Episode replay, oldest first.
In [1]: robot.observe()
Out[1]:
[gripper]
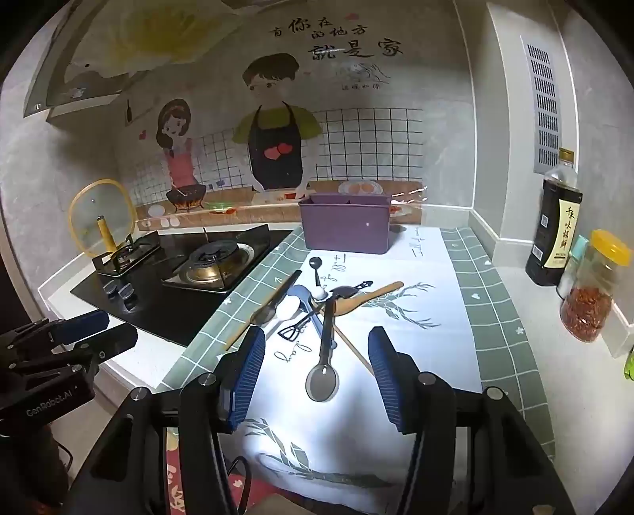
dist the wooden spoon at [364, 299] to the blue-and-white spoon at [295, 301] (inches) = 4.2
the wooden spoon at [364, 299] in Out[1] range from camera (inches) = 14.6
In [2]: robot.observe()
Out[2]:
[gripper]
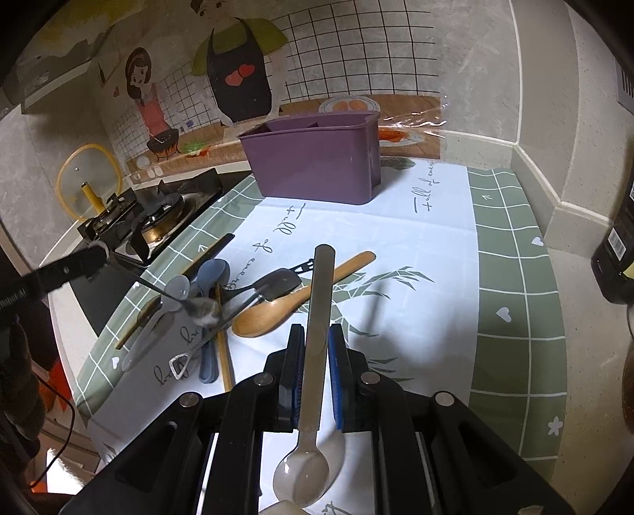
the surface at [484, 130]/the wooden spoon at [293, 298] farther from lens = surface at [484, 130]
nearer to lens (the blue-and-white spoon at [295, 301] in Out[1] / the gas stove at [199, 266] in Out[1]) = blue-and-white spoon
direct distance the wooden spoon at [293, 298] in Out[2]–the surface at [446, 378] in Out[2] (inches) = 5.5
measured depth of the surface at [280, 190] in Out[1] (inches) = 26.9
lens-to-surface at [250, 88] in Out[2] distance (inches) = 15.8
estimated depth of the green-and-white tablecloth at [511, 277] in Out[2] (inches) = 6.9
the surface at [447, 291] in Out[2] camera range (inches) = 7.4
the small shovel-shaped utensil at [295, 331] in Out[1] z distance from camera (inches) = 13.0
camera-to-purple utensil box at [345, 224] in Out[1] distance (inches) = 19.1
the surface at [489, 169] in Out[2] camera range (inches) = 12.1
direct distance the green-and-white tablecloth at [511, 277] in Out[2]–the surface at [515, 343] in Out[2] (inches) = 2.7
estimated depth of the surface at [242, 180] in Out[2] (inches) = 17.0
